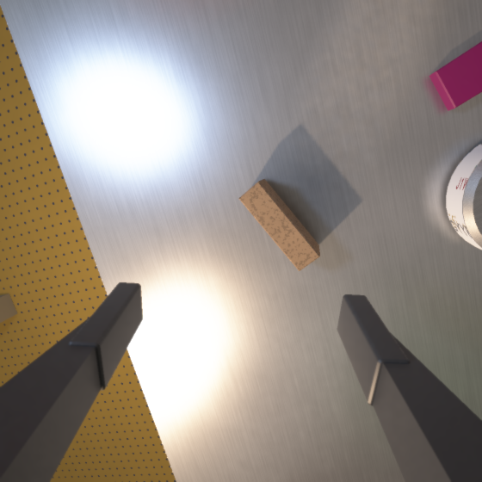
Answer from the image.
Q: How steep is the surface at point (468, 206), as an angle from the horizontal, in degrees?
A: 44
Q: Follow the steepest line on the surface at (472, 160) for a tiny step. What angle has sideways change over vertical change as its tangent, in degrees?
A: 0
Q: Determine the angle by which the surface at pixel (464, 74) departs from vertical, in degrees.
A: 90
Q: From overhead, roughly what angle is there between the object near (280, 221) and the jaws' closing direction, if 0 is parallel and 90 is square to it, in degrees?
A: 46
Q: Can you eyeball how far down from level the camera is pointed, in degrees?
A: 72
